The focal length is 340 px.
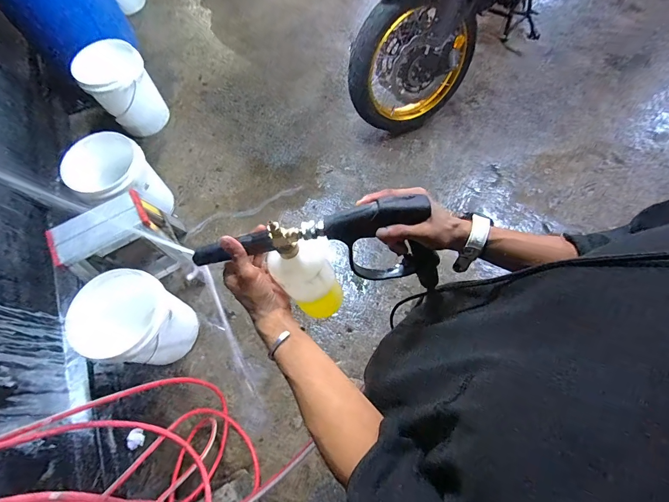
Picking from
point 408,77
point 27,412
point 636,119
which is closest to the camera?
point 27,412

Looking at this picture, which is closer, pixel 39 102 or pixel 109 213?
pixel 109 213

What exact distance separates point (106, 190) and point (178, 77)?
119.8cm

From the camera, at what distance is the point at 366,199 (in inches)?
16.61

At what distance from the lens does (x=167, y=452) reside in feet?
4.095

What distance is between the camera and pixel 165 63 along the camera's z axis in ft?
7.089

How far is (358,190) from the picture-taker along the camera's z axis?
161.7cm

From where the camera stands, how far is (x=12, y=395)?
41.16 inches

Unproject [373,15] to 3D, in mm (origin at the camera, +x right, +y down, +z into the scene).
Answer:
(150, -907, 1299)

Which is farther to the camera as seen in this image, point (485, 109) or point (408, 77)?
point (485, 109)

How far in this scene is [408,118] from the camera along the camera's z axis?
169.5 cm

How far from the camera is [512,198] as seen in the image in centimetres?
155.8

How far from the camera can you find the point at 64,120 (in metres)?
1.717

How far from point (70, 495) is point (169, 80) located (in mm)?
2220

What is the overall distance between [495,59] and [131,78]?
1.933m

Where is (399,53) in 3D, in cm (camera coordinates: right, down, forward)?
(28.1, -84.9, 144.8)

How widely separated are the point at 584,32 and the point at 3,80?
9.712 feet

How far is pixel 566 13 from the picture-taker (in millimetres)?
1991

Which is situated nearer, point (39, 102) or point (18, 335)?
point (18, 335)

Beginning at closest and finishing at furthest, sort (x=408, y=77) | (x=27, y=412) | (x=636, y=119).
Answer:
(x=27, y=412) → (x=408, y=77) → (x=636, y=119)

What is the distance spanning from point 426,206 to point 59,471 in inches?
54.94

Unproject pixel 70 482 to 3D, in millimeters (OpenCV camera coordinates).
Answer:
(-835, 729, 1061)

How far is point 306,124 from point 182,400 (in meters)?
1.410
